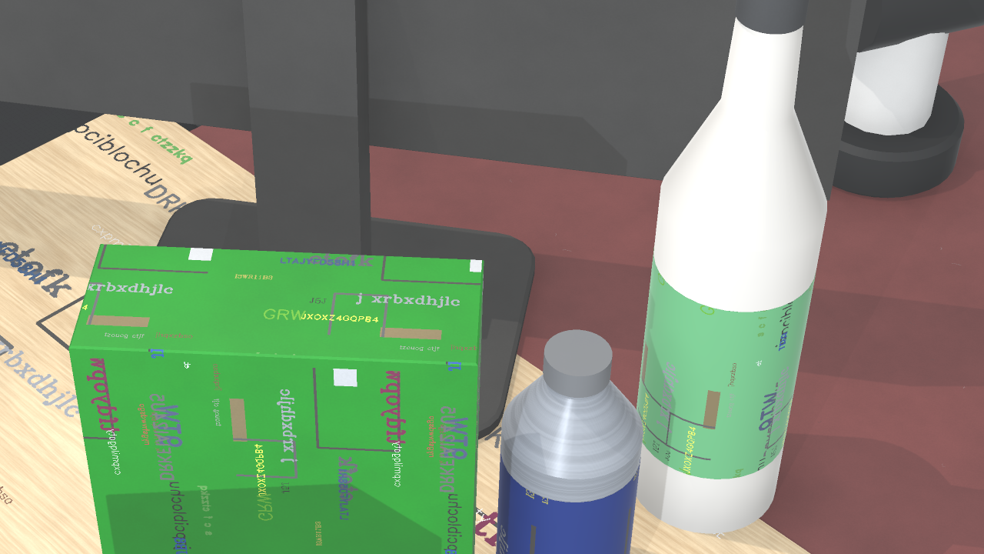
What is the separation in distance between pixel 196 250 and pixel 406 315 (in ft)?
0.32

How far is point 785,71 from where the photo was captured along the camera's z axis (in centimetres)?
78.8

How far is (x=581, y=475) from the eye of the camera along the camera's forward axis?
0.82 metres

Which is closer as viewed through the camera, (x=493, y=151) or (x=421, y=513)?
(x=421, y=513)

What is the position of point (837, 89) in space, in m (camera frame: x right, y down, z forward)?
(0.167, -0.090, 0.898)

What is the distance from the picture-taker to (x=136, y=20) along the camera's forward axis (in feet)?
3.08

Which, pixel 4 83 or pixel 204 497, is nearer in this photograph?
pixel 204 497

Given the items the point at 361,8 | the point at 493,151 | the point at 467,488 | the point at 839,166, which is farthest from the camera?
the point at 839,166

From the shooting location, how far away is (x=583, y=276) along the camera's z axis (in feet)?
3.58

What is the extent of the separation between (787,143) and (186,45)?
0.32m

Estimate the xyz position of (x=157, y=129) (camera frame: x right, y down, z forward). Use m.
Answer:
(-0.214, -0.094, 1.188)

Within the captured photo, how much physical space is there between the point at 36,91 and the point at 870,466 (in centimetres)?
48.1

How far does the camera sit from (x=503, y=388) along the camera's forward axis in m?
1.00

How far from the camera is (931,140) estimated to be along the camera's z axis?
1.14 meters

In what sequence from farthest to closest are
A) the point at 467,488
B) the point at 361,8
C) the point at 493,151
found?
the point at 493,151 → the point at 361,8 → the point at 467,488

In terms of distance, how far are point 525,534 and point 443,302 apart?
0.15 m

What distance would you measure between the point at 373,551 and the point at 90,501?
0.686ft

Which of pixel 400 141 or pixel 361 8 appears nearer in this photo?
pixel 361 8

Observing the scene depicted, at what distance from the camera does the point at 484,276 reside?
107.2 cm

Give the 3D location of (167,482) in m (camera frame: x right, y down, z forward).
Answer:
(-0.136, 0.086, 0.780)

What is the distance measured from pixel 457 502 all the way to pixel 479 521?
6.46 inches

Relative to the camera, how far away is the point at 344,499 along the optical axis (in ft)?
2.57

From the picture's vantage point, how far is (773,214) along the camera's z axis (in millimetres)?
816
